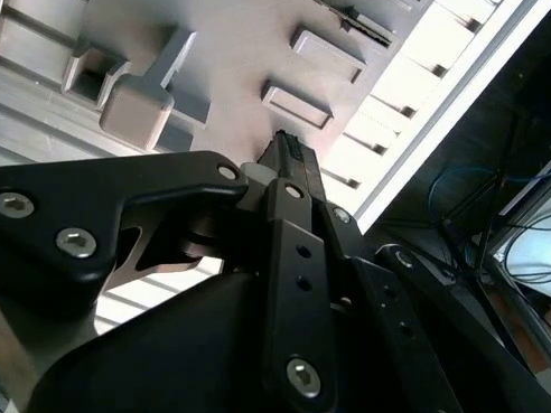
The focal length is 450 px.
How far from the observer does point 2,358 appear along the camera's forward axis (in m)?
0.072

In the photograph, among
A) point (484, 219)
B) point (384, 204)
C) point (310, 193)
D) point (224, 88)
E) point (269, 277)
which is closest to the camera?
point (269, 277)

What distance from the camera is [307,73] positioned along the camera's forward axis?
1.117 ft

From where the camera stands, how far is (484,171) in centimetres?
132.1

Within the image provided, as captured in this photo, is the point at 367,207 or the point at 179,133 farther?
the point at 367,207

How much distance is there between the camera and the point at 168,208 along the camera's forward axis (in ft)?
0.331

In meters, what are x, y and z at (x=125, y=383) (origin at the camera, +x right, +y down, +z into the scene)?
(-0.021, 0.024, 0.061)

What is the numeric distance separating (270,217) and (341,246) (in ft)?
0.065

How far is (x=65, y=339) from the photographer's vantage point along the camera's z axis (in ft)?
0.236

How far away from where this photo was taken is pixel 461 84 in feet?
1.187

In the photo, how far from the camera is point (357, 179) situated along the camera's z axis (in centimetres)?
40.5

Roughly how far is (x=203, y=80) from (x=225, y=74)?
1.8cm

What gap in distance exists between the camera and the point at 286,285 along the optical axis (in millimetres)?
84

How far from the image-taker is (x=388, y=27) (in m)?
0.324

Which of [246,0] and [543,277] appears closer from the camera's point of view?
[246,0]

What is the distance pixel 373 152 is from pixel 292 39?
0.408ft

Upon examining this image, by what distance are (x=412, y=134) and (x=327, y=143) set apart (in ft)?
0.242

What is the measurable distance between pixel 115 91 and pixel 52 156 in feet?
0.702

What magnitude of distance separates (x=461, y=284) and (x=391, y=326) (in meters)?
1.232

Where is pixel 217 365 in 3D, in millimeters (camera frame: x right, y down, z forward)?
(-9, 25, 71)

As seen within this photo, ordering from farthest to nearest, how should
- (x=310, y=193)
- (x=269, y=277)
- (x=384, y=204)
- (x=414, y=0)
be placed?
(x=384, y=204), (x=414, y=0), (x=310, y=193), (x=269, y=277)

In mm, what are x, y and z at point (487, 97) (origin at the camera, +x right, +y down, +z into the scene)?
(570, -293, 1198)

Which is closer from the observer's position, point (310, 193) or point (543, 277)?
point (310, 193)
